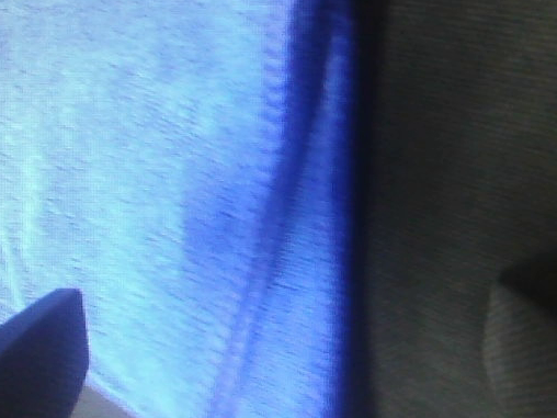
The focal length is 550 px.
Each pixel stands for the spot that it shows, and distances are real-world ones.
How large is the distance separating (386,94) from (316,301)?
0.051m

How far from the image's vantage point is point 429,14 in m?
0.105

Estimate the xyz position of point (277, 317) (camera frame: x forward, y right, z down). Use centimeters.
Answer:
(13.9, 0.0, 2.7)

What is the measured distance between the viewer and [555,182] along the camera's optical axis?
10.3 cm

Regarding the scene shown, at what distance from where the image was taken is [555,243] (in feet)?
0.346

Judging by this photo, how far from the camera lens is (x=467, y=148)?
0.109 metres

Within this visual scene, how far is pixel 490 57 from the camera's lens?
102 mm

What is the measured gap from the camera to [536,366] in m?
0.093

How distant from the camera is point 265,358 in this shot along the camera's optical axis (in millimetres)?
145

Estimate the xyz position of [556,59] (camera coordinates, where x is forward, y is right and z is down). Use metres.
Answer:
(0.096, 0.049, -0.026)

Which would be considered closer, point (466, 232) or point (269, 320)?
point (466, 232)

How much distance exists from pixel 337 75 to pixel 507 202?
4.3 centimetres

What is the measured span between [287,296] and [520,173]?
2.37 inches

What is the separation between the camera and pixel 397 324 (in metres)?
0.131

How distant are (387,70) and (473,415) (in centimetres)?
8.0

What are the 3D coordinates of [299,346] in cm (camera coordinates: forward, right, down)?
(13.8, 0.5, 3.4)

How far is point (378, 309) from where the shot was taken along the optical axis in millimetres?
133

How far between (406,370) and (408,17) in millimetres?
81

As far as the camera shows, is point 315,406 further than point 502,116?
Yes

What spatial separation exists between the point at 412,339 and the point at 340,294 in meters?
0.020
